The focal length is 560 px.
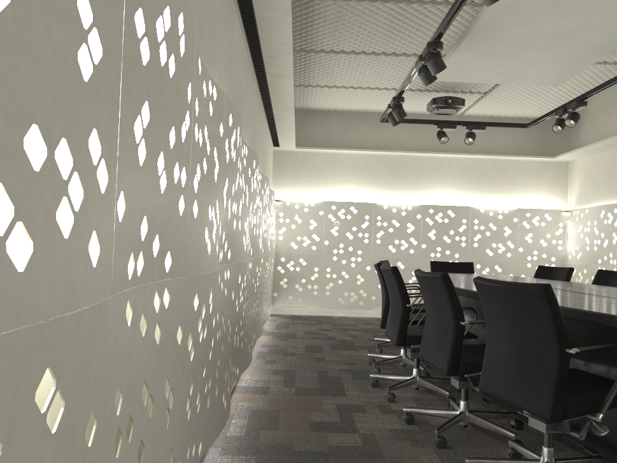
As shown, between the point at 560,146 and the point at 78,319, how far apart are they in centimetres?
734

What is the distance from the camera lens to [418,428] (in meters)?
2.68

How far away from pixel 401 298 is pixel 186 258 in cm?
190

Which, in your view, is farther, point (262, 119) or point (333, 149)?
point (333, 149)

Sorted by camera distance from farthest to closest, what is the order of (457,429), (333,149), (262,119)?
(333,149), (262,119), (457,429)

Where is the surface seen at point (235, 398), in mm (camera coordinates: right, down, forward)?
(-401, 917, 3094)

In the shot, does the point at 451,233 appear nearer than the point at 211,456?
No

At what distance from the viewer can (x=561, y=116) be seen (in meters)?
4.75

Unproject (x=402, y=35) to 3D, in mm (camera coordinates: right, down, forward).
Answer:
(721, -1501, 4319)

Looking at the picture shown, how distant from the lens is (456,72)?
13.5 feet

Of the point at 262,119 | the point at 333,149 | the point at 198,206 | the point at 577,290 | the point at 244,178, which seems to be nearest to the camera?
the point at 198,206

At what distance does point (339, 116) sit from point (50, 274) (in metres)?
6.62

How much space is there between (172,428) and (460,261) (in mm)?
5929

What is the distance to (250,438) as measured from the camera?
97.2 inches

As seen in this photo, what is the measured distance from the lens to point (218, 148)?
2.00 metres

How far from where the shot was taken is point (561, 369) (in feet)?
6.02

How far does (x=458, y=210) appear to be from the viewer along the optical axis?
6.89 m

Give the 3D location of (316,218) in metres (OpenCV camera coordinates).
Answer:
(0.10, -0.16, 6.87)

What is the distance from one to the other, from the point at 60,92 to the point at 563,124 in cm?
476

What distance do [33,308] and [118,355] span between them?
0.40 m

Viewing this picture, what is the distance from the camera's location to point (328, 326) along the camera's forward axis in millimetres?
6056

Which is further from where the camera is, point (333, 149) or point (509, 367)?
point (333, 149)

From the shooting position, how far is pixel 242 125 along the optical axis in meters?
3.31
